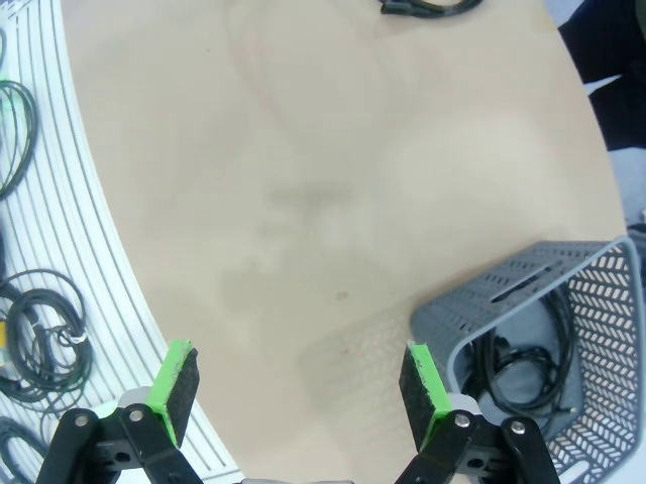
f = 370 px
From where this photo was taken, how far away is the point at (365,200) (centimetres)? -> Estimated at 35.8 centimetres.
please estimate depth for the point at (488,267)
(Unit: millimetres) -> The point at (488,267) sits about 375 millimetres away.
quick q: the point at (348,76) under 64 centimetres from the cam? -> yep
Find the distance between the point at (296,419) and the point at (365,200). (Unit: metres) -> Just about 0.246 metres.
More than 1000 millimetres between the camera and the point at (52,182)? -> nope
